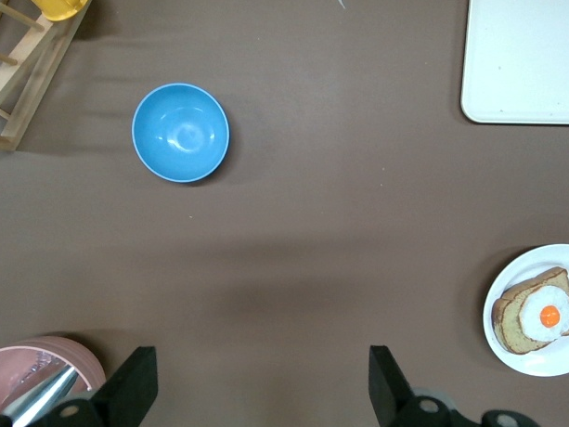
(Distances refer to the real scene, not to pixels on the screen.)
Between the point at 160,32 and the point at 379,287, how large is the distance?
1.682ft

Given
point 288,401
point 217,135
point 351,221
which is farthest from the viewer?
point 288,401

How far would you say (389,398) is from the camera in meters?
0.117

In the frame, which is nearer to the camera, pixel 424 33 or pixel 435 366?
pixel 424 33

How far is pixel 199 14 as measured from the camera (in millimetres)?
523

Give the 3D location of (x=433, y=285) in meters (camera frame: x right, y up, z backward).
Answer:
(0.241, -0.117, -0.579)

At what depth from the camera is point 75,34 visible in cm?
52.7

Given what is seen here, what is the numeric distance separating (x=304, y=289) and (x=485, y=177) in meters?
0.334

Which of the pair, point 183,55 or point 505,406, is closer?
point 183,55

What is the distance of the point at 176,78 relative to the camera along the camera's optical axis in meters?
0.535

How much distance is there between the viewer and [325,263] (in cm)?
57.3

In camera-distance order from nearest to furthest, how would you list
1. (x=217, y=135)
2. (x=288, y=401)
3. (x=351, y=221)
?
(x=217, y=135) < (x=351, y=221) < (x=288, y=401)

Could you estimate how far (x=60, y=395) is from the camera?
52.1 centimetres

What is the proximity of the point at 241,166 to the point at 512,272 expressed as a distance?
1.484 ft

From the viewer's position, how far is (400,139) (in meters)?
0.549

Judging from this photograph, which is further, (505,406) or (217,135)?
(505,406)

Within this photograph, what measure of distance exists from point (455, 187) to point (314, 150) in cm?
22.9

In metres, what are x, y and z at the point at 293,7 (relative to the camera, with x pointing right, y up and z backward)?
(0.014, 0.299, -0.523)

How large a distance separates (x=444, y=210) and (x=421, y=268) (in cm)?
10.0

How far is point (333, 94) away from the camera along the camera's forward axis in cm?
53.9

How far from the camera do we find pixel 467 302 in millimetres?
583

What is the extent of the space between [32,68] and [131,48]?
14.4cm

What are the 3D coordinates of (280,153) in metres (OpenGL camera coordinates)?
(-0.006, 0.091, -0.550)
